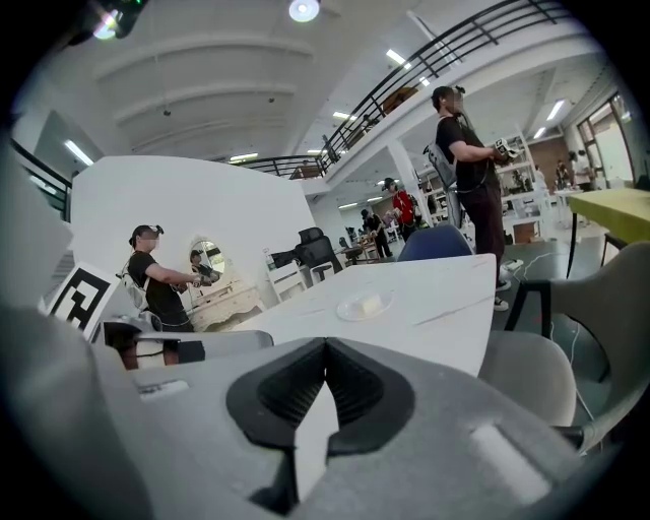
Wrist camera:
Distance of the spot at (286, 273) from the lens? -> 1.48 m
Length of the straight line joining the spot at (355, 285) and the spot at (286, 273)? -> 1.05 m
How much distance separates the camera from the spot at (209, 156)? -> 4.33 m
